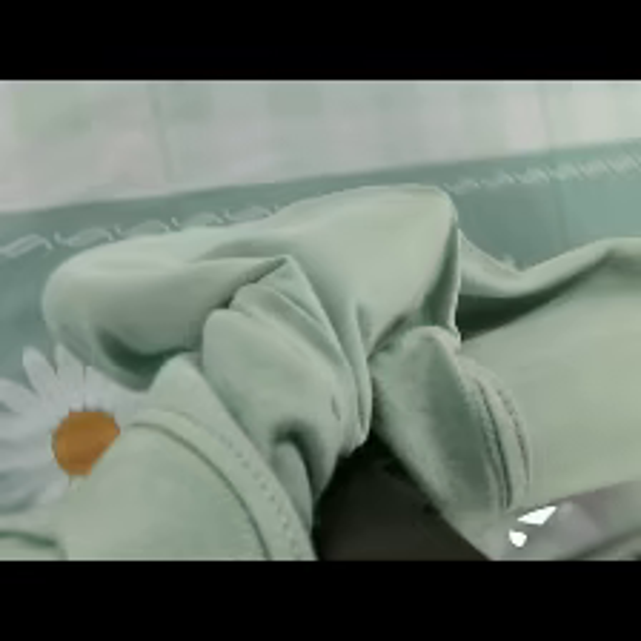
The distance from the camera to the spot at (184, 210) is 16.2 inches.
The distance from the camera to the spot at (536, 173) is 20.6 inches.
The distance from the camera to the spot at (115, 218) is 15.6 inches.
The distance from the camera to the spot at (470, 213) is 19.6 inches.
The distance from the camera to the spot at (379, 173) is 18.4 inches.
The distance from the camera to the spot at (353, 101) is 18.2 inches.
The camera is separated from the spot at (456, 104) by 19.5 inches.
